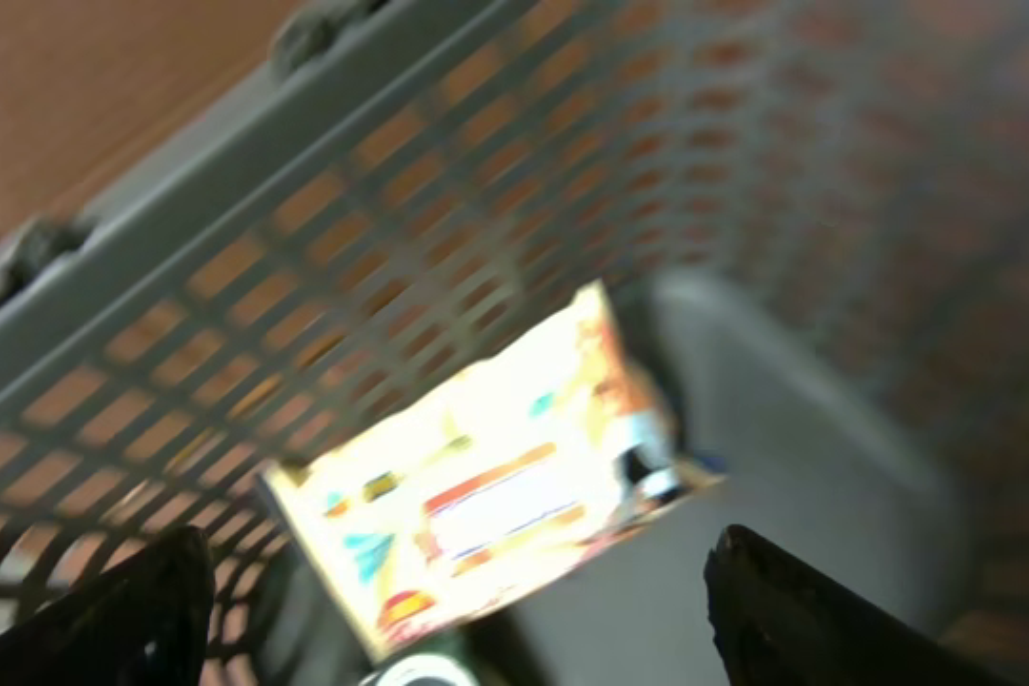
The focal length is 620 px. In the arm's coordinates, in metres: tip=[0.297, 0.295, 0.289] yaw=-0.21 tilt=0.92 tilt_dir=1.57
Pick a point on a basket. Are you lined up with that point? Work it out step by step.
Basket: at (507, 149)
Going straight down, the gripper lands at: (579, 613)
Gap right in the image ~ -0.003 m
Gap up in the image ~ 0.164 m
Image right, in the arm's axes = (cos(yaw), sin(yaw)) = (cos(-0.21), sin(-0.21)) = (0.978, -0.208)
Image up, in the arm's axes = (-sin(yaw), cos(yaw)) = (0.208, 0.978)
Move = gap right * image right + gap up * image up = -0.003 * (0.978, -0.208) + 0.164 * (0.208, 0.978) = (0.031, 0.161) m
Target = tip + move = (0.297, 0.295) + (0.031, 0.161) = (0.328, 0.456) m
Length of the move = sqrt(0.031**2 + 0.161**2) = 0.164 m
Lined up (within 0.02 m)? 0.164 >= 0.02, so no
